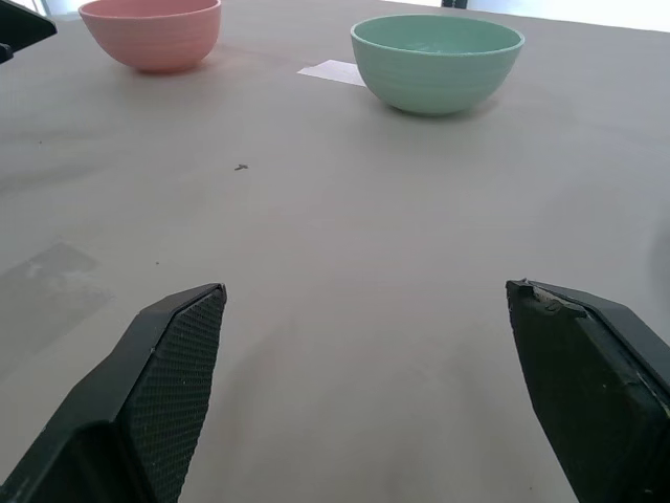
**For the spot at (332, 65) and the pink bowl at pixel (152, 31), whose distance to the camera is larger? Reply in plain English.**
Given the spot at (332, 65) and the pink bowl at pixel (152, 31), the farther one from the lens is the spot at (332, 65).

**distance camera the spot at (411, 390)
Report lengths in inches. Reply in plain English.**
The spot at (411, 390) is at a depth of 5.2 in.

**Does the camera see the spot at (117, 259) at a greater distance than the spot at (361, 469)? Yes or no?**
yes

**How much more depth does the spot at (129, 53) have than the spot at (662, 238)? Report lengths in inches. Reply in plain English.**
The depth offset of the spot at (129, 53) relative to the spot at (662, 238) is 6.5 in.

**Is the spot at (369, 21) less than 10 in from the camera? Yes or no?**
no

